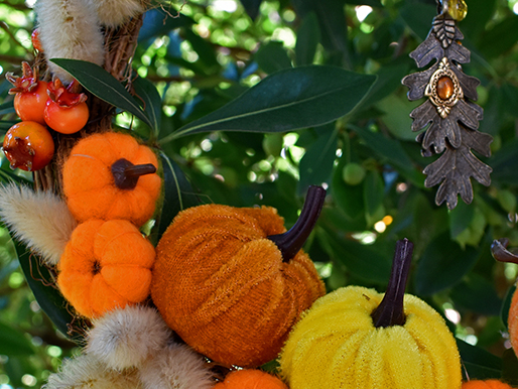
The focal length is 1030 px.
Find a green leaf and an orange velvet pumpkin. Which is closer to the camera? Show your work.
Green leaf: pixel (288, 102), depth: about 43.7 cm
Orange velvet pumpkin: pixel (236, 279), depth: about 39.0 cm
Compare the depths: 39.0 < 43.7
Answer: orange velvet pumpkin
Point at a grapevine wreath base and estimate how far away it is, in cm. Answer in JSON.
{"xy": [237, 383], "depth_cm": 38.7}
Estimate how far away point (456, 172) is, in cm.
40.9
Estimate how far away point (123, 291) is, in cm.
38.9
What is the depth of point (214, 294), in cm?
38.9
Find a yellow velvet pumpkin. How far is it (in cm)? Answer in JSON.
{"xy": [373, 365], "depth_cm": 37.3}
